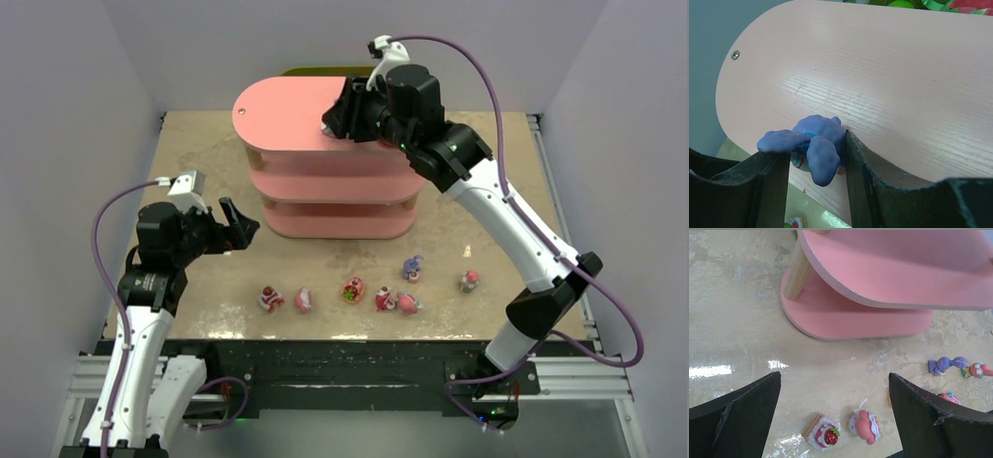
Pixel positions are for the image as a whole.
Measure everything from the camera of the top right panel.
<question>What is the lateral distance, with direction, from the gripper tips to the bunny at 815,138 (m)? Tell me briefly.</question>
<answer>Looks like 0.001 m to the left.</answer>
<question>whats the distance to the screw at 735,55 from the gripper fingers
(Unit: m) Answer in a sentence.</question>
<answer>The screw at 735,55 is 0.181 m away.</answer>
